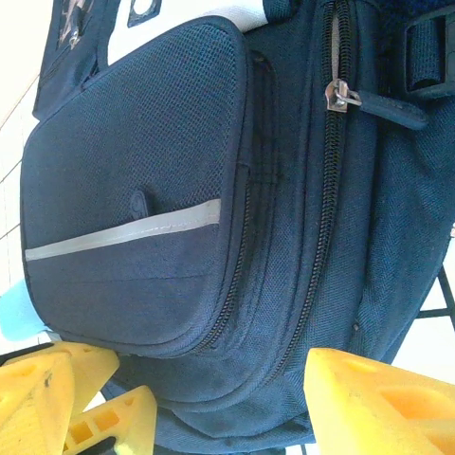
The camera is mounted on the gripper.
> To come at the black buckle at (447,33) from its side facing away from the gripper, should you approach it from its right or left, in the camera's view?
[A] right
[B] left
A
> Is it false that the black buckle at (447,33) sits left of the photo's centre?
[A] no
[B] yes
B
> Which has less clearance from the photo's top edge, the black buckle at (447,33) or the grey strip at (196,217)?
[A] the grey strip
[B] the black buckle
B
